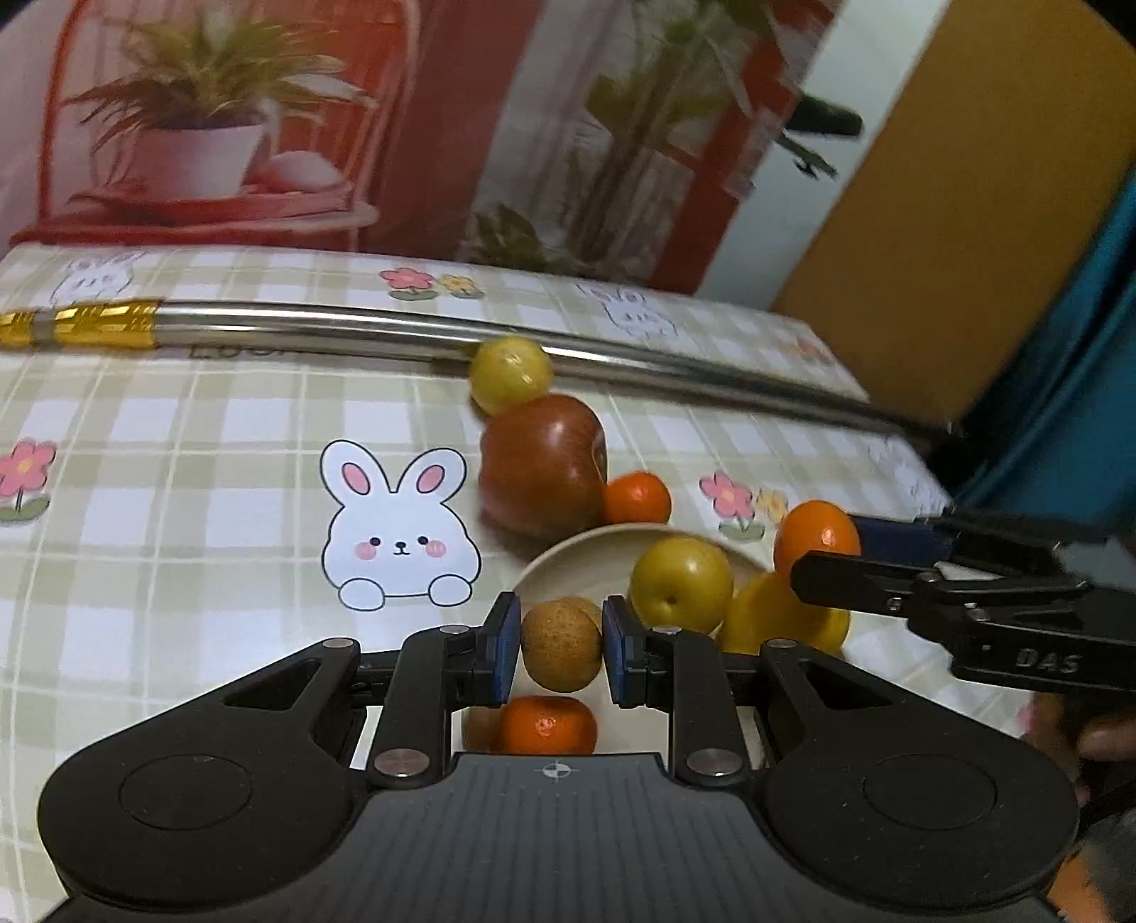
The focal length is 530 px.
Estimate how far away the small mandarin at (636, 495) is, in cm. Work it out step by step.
Actual span: about 2.6 cm
Edges: (636, 471), (637, 522)
Span in the image = sqrt((637 - 636)^2 + (522 - 471)^2) = 51 px
Distance = focal length * actual span / span in the image = 530 * 2.6 / 51 = 27.0 cm
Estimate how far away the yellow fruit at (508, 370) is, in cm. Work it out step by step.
Actual span: about 4.7 cm
Edges: (469, 388), (547, 354)
Span in the image = sqrt((547 - 469)^2 + (388 - 354)^2) = 85 px
Distance = focal length * actual span / span in the image = 530 * 4.7 / 85 = 29.3 cm
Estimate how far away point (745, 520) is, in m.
0.324
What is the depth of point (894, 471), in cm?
45.4
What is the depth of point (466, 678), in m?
0.103
